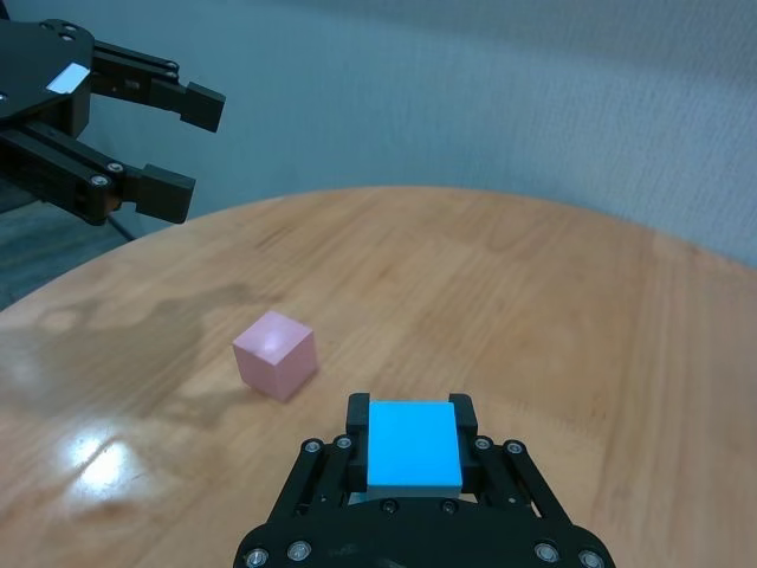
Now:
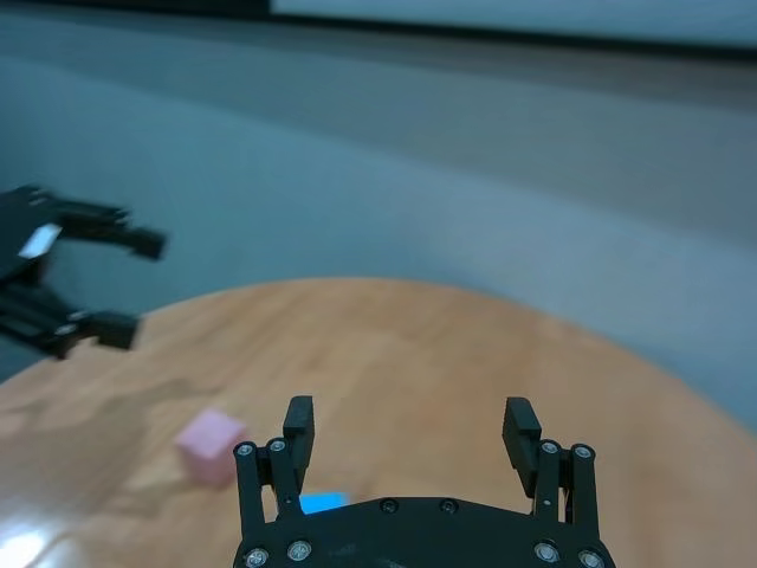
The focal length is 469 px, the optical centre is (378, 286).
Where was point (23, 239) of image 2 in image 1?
[52, 75]
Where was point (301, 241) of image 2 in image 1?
[363, 154]
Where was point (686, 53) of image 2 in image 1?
out of view
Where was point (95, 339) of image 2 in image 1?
[139, 205]
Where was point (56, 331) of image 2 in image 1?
[90, 181]
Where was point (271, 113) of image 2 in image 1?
[334, 0]
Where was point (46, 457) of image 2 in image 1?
[97, 356]
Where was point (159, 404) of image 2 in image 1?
[214, 308]
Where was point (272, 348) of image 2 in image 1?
[338, 256]
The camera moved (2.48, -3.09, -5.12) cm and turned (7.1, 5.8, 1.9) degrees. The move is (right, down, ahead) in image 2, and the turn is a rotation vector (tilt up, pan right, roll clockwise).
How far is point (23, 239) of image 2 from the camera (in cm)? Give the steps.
Same point in image 1: (52, 75)
Lens distortion: small
Without the rotation = (52, 75) rotated by (-7.1, -5.8, -1.9) degrees = (-12, 140)
Parallax in y = 140 - 239 = -99 px
Pixels from centre = 140 - 286 = -146 px
Depth = (focal length · move down - pixels from centre · move ahead) / parallax = (469 · (-3.09) - (-146) · (-5.12)) / (-99) = (-1449.21 - 747.52) / (-99) = -2196.73 / (-99) = 22.2 cm
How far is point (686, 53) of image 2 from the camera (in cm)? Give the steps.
Same point in image 1: out of view, so can't triangulate
Estimated depth ≈ 30.2 cm
